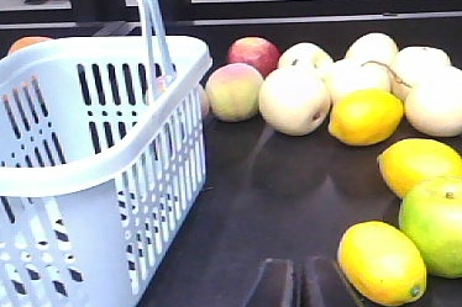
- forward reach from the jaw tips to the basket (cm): 28.4
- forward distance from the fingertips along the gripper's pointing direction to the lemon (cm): 29.3
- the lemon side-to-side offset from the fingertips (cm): right: 6.7
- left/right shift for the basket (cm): left: 18.6
